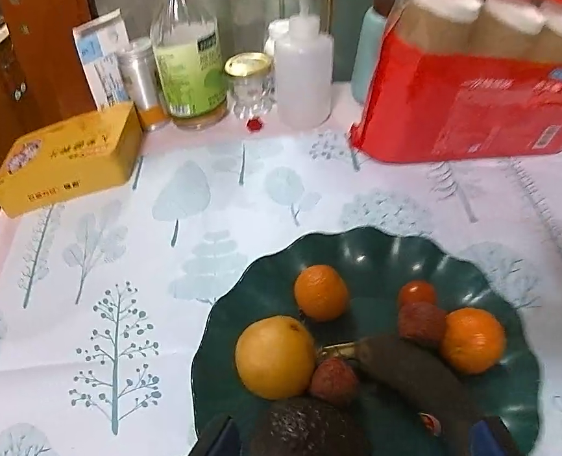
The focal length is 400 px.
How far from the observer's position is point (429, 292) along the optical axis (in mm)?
270

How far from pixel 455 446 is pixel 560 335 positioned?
156mm

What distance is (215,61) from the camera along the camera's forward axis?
41.4 cm

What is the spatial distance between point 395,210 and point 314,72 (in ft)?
0.566

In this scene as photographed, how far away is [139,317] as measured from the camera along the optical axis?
1.006 ft

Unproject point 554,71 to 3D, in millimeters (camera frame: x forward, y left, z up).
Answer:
(295, -243, 168)

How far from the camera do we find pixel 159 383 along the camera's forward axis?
10.58 inches

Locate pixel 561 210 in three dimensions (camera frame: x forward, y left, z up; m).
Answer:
(0.354, -0.295, 0.035)

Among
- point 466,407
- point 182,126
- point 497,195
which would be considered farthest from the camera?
point 182,126

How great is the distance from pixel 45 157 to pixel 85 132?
0.054 m

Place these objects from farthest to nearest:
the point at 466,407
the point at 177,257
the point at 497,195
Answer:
1. the point at 497,195
2. the point at 177,257
3. the point at 466,407

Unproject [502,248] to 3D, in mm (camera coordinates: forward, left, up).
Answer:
(324, -200, -11)

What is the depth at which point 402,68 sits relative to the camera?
0.301 metres

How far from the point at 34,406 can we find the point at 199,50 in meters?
0.364

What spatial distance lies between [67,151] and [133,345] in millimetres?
241

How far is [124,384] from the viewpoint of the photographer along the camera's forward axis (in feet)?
0.885

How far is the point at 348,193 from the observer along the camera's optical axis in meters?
0.376

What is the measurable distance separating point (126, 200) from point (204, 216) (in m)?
0.098

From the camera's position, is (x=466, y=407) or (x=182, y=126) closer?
(x=466, y=407)

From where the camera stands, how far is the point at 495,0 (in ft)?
0.871

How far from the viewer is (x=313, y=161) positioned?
16.12 inches

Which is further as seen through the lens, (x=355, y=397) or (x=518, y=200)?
(x=518, y=200)

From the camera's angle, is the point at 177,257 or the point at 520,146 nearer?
the point at 177,257
